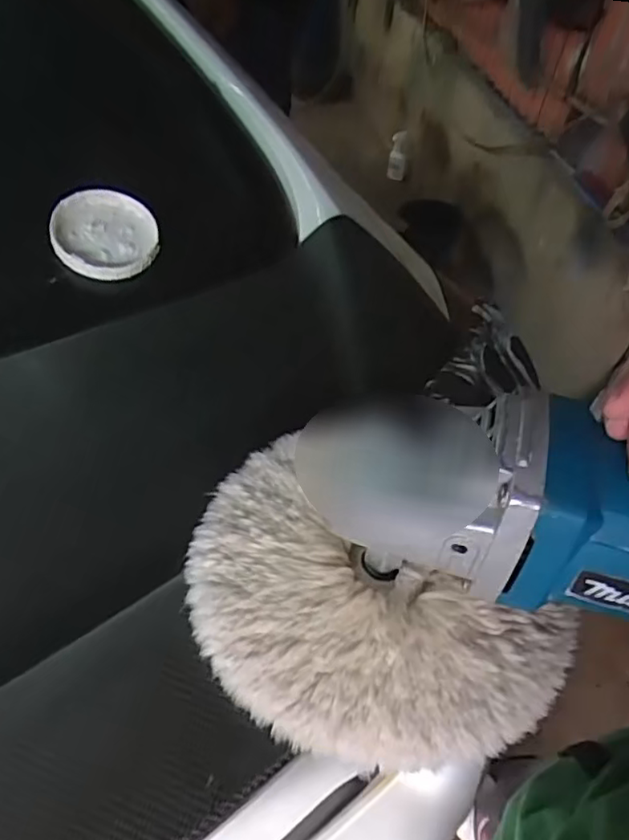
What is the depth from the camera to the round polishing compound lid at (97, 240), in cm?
58.5
